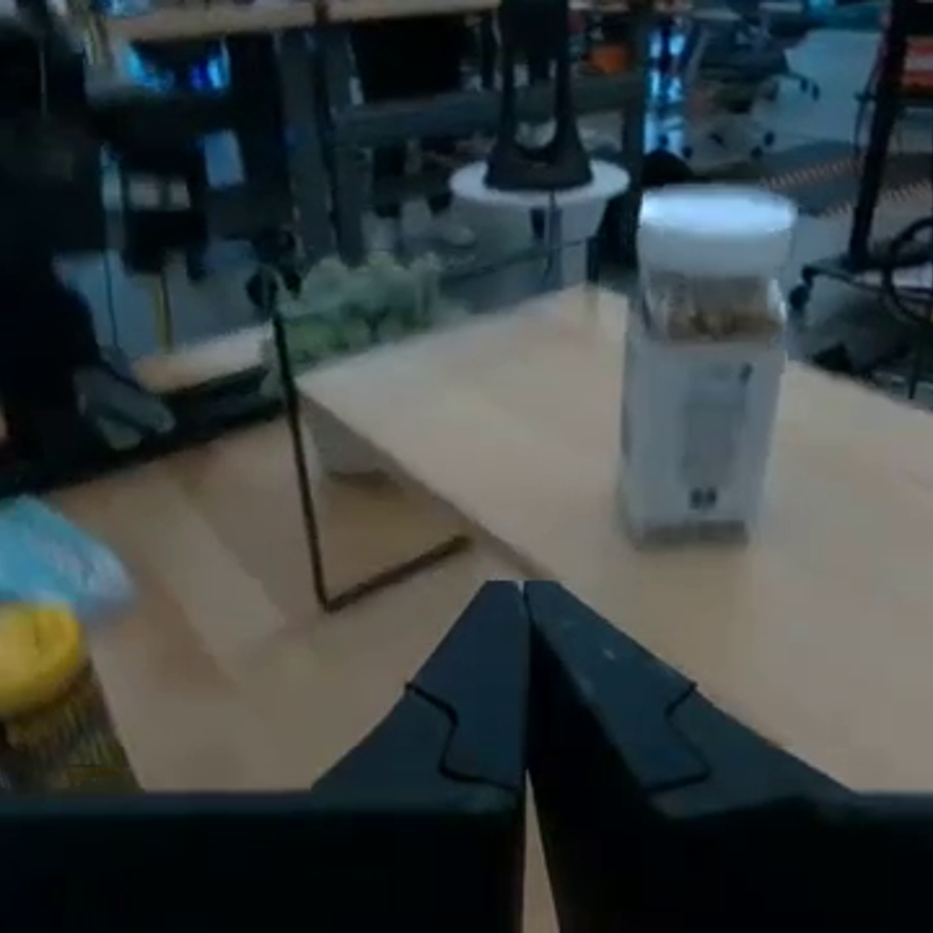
Could you tell me how long the white-lidded jar at <714, 229> is in the real world?
Answer: 11.1 cm
how wide the white-lidded jar at <714, 229> is?
Answer: 4.6 cm
I need to know which of the white-lidded jar at <714, 229> and the yellow-lidded jar at <24, 685> is farther from the camera.
Answer: the yellow-lidded jar
In the actual world, the white-lidded jar at <714, 229> is how far from the yellow-lidded jar at <24, 685>?
Answer: 27.7 cm
